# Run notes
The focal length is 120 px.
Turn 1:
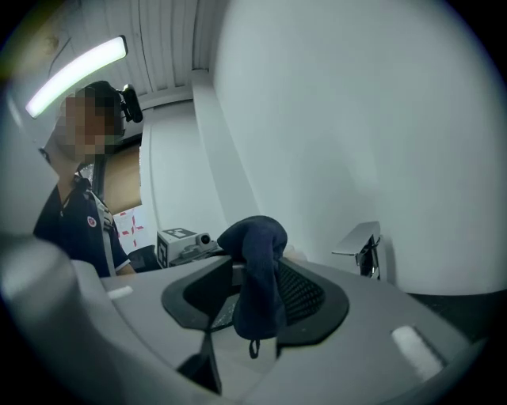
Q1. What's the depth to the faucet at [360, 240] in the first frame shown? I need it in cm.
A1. Roughly 12.6 cm

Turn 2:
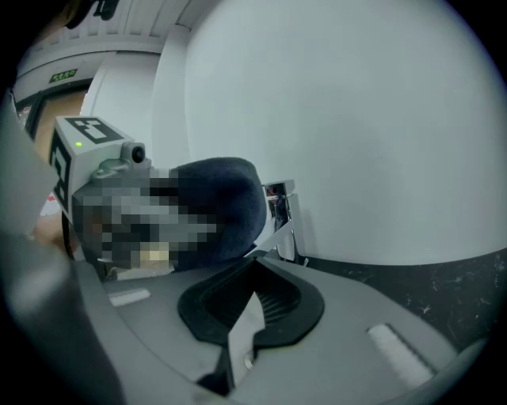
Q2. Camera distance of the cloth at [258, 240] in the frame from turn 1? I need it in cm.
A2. Roughly 10.3 cm

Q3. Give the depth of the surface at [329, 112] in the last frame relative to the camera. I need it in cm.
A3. Roughly 15.8 cm

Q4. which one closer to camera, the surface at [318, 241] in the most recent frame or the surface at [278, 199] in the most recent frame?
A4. The surface at [278, 199] in the most recent frame

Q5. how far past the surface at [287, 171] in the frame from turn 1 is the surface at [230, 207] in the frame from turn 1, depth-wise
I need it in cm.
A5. Roughly 25.5 cm

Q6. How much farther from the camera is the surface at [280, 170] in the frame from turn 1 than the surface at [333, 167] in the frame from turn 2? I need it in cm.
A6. 23.1 cm

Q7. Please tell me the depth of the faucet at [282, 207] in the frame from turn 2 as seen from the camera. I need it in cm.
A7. Roughly 18.0 cm

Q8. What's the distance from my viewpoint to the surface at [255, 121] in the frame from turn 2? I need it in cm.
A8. Roughly 27.0 cm

